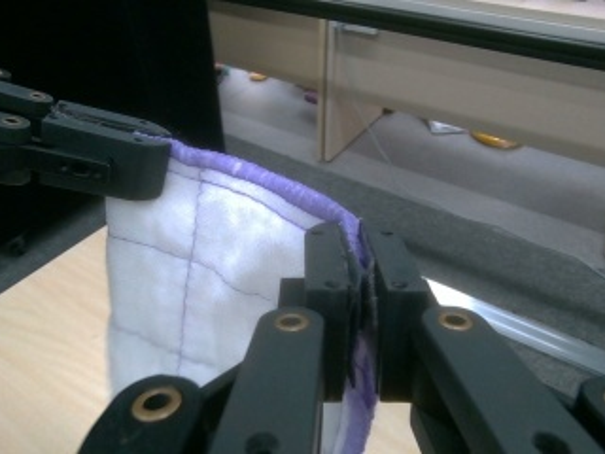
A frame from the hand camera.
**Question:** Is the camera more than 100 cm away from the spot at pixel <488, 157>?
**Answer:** Yes.

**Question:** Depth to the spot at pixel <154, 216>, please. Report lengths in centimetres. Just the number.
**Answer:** 14.0

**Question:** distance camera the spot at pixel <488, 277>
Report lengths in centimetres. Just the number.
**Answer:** 136.1

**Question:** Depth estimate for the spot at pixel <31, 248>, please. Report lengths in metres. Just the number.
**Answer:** 1.469

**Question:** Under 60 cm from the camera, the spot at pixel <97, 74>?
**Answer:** No.

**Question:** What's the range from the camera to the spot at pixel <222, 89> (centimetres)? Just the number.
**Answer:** 244.8

